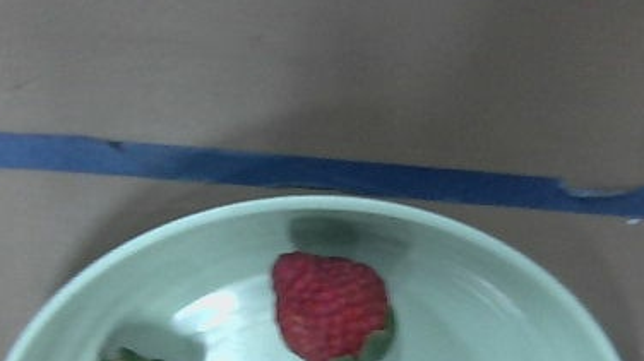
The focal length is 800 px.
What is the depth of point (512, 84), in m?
0.21
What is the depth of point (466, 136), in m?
0.22
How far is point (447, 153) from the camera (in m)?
0.22
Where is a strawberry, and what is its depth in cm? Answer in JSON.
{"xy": [334, 317], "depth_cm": 20.4}
